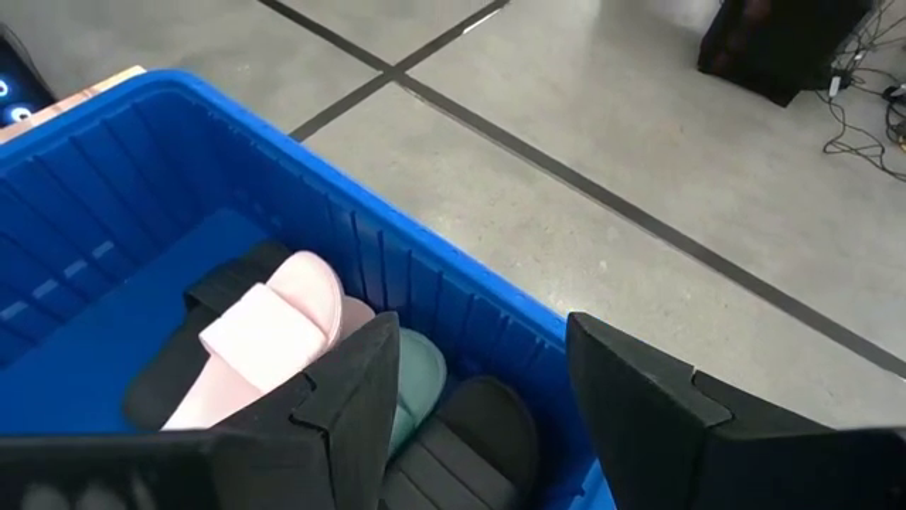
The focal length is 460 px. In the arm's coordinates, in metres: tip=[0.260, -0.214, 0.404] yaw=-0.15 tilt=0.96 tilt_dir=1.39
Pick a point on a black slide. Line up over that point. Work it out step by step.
Black slide: pixel (463, 468)
Spot straight below the gripper: (450, 489)
Offset right in the picture ≈ 0.010 m
Offset up in the picture ≈ 0.015 m
Picture right, in the arm's axes = (cos(yaw), sin(yaw)) = (cos(-0.15), sin(-0.15)) = (0.989, -0.149)
Picture up, in the arm's axes = (-sin(yaw), cos(yaw)) = (0.149, 0.989)
Move = offset right × picture right + offset up × picture up = 0.010 × (0.989, -0.149) + 0.015 × (0.149, 0.989) = (0.012, 0.013) m
Target = tip + move = (0.260, -0.214) + (0.012, 0.013) = (0.272, -0.201) m
Distance to move = √(0.012² + 0.013²) = 0.018 m
Already lined up (within 0.02 m)? 0.018 < 0.02, so yes
